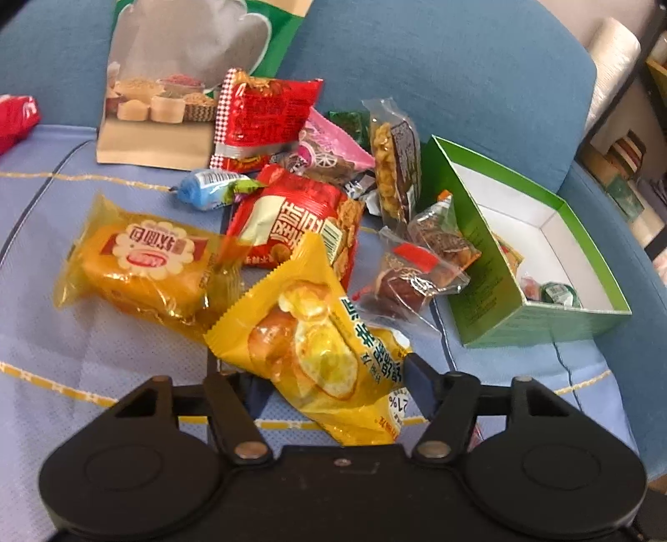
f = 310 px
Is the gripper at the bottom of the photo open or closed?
Open, around a packet
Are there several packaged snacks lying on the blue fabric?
Yes, several packaged snacks are lying on it.
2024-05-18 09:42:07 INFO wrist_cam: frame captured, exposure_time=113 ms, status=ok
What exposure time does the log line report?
113 ms
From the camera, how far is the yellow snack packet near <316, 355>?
11 centimeters.
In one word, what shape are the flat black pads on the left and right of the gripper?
Round
